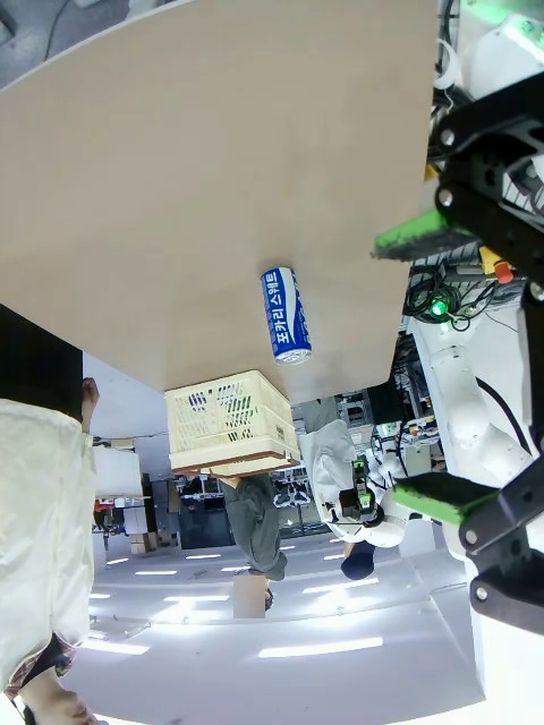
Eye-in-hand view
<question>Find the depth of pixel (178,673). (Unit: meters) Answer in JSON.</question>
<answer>{"estimate_m": 2.56}</answer>
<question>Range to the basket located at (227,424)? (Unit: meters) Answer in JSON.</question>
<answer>{"estimate_m": 0.92}</answer>
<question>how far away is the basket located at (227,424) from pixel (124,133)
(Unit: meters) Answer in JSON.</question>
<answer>{"estimate_m": 0.71}</answer>
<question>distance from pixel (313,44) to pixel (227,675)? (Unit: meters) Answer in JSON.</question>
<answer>{"estimate_m": 3.55}</answer>
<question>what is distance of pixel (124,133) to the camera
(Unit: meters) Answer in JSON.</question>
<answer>{"estimate_m": 0.31}</answer>
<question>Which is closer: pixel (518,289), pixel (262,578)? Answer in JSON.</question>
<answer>{"estimate": "pixel (518,289)"}</answer>
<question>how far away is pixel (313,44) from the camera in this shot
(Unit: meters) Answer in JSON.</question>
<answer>{"estimate_m": 0.26}</answer>
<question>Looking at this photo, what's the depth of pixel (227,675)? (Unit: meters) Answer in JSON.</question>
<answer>{"estimate_m": 2.49}</answer>
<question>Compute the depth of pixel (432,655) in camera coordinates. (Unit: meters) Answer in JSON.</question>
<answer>{"estimate_m": 2.18}</answer>
